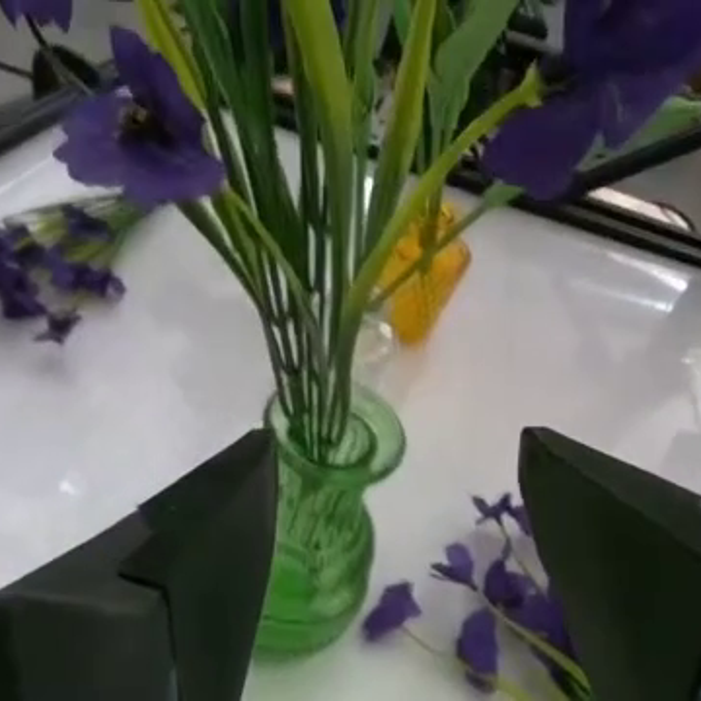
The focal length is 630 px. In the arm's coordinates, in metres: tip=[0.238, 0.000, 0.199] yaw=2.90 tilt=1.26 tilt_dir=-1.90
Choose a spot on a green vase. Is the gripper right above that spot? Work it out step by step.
Green vase: pixel (326, 542)
Going straight down, the gripper lands: below the picture
Gap right in the picture ~ 0.017 m
Gap up in the picture ~ 0.069 m
Picture right, in the arm's axes = (cos(yaw), sin(yaw)) = (cos(2.90), sin(2.90)) = (-0.971, 0.239)
Picture up, in the arm's axes = (-sin(yaw), cos(yaw)) = (-0.239, -0.971)
Move = gap right * picture right + gap up * picture up = 0.017 * (-0.971, 0.239) + 0.069 * (-0.239, -0.971) = (-0.033, -0.063) m
Goal = tip + move = (0.238, 0.000) + (-0.033, -0.063) = (0.205, -0.063) m
Distance to move = sqrt((-0.033)**2 + (-0.063)**2) = 0.071 m
Lined up (within 0.02 m)? 0.071 >= 0.02, so no
